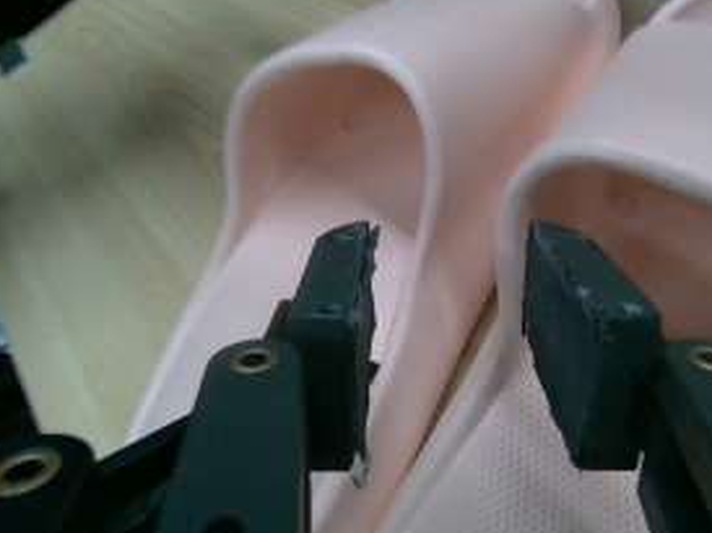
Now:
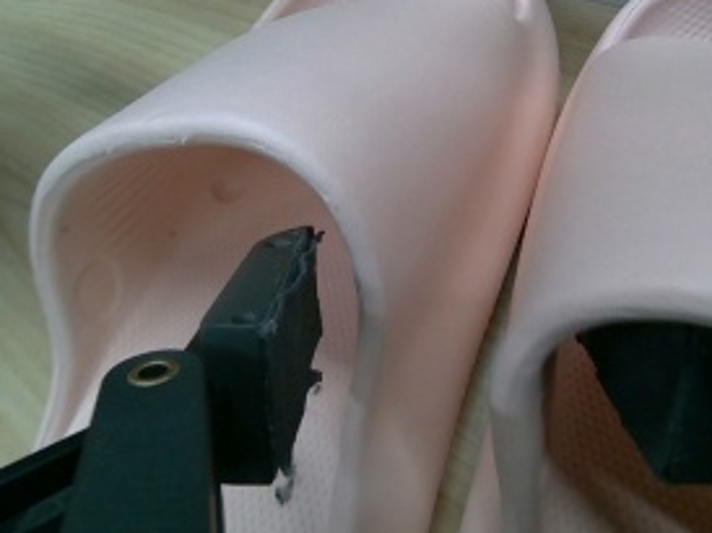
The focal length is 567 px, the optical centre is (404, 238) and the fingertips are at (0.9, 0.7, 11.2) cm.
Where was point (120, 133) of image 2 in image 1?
[297, 54]
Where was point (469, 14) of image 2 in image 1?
[545, 0]
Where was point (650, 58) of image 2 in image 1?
[681, 37]
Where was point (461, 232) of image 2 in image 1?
[507, 152]
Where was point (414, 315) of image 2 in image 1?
[462, 197]
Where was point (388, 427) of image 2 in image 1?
[436, 278]
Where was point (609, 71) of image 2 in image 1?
[644, 43]
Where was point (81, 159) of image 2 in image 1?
[270, 70]
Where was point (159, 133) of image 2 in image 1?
[322, 55]
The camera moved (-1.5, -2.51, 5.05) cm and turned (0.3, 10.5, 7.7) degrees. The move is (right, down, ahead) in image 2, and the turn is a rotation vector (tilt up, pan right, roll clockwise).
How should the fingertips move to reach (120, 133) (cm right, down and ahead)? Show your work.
Match in image 1: (297, 54)
Lens distortion: small
Without the rotation = (297, 54) rotated by (-0.3, -10.5, -7.7) degrees = (159, 71)
Disparity in y = 71 - 133 = -62 px
Pixels from centre = 71 - 238 = -167 px
Depth = (focal length * move down - pixels from centre * move ahead) / disparity = (567 * (-2.51) - (-167) * 5.05) / (-62) = (-1423.17 - (-843.35)) / (-62) = -579.82 / (-62) = 9.4 cm
Right of the camera = (x - centre x) * depth / focal length = (120 - 404) * 9.4 / 567 = -4.7 cm
Down from the camera = (y - centre y) * depth / focal length = (133 - 238) * 9.4 / 567 = -1.7 cm
From the fingertips = (right, down, depth) - fingertips = (-4.7, -1.7, 9.4) - (0.9, 0.7, 11.2) = (-5.6, -2.4, -1.8) cm
Between the fingers? no
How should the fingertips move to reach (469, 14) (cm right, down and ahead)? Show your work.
Match in image 1: (545, 0)
Lens distortion: small
Without the rotation = (545, 0) rotated by (-0.3, -10.5, -7.7) degrees = (407, -1)
Disparity in x = 407 - 469 = -62 px
Pixels from centre = 407 - 404 = 3 px
Depth = (focal length * move right - pixels from centre * move ahead) / disparity = (567 * (-1.5) - 3 * 5.05) / (-62) = (-850.5 - 15.15) / (-62) = -865.65 / (-62) = 14.0 cm
Right of the camera = (x - centre x) * depth / focal length = (469 - 404) * 14.0 / 567 = 1.6 cm
Down from the camera = (y - centre y) * depth / focal length = (14 - 238) * 14.0 / 567 = -5.5 cm
From the fingertips = (right, down, depth) - fingertips = (1.6, -5.5, 14.0) - (0.9, 0.7, 11.2) = (0.7, -6.2, 2.8) cm
Between the fingers? no
